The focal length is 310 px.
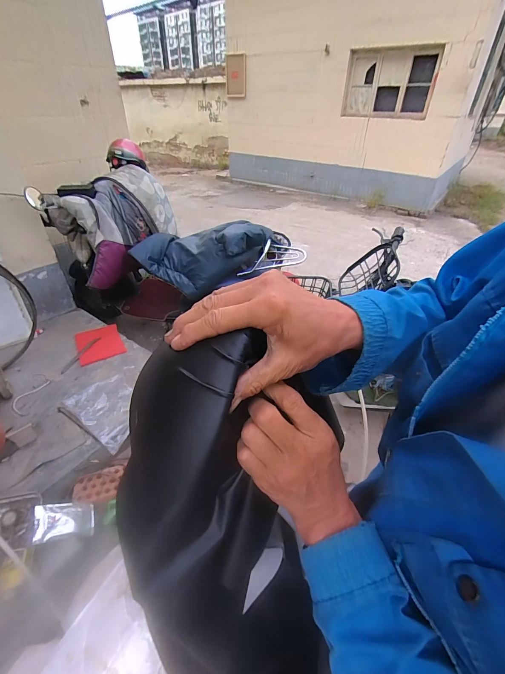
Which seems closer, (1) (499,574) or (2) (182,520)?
(1) (499,574)

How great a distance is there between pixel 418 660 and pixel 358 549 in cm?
7.6

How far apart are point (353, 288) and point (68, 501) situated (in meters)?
1.368

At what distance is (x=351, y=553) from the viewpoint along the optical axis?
0.880 feet

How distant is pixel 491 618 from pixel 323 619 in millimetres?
136

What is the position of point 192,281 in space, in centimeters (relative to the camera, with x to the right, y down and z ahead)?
(-33.1, -30.5, 170.1)

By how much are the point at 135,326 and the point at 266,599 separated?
88.46 inches

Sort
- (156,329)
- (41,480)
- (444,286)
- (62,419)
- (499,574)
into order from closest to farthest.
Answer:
(499,574), (444,286), (41,480), (62,419), (156,329)

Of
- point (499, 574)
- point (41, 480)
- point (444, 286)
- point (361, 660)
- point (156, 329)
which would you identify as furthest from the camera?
point (156, 329)

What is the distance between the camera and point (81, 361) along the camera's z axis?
153.7 centimetres

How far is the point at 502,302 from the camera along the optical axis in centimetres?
28.2

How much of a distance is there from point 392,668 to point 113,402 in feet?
4.229

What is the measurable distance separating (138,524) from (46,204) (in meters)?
1.896

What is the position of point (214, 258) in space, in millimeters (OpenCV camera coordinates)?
(-203, -416, 1636)

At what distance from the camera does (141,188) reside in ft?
6.122

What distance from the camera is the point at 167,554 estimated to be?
0.804ft

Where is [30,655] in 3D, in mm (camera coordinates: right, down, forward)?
(-584, 835, 808)

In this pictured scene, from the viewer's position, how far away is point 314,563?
28.0 centimetres

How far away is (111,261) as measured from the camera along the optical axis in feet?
5.373

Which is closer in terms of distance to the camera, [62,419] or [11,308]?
[62,419]

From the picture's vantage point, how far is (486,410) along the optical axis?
23.2 centimetres

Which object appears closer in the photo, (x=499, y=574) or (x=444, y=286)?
(x=499, y=574)

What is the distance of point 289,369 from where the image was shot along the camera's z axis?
0.867 ft
